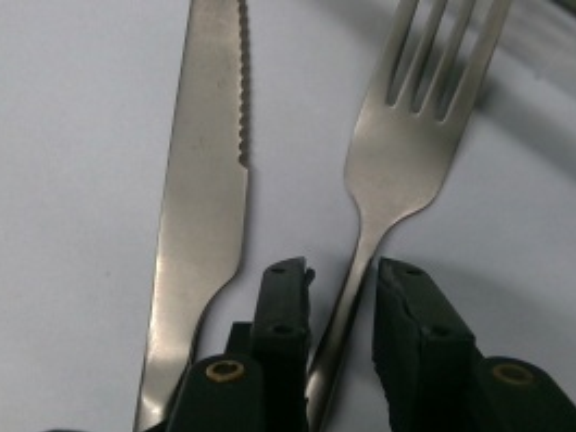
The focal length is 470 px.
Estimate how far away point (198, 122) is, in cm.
11.3
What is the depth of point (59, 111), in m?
0.119
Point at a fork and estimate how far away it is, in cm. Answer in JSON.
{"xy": [407, 131], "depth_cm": 10.7}
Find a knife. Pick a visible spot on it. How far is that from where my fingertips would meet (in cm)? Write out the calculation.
Where the fingertips would meet: pixel (329, 296), depth ≈ 11.2 cm
Knife: pixel (203, 220), depth ≈ 11.4 cm
Forward = object depth − fingertip depth = 11.4 − 11.2 = 0.2 cm
Right of the fingertips ≈ -3.0 cm
Down from the fingertips ≈ -1.8 cm
Total distance = √(forward² + right² + down²) = √(0.2² + (-3.0)² + (-1.8)²) = 3.5 cm
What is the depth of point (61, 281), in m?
0.119
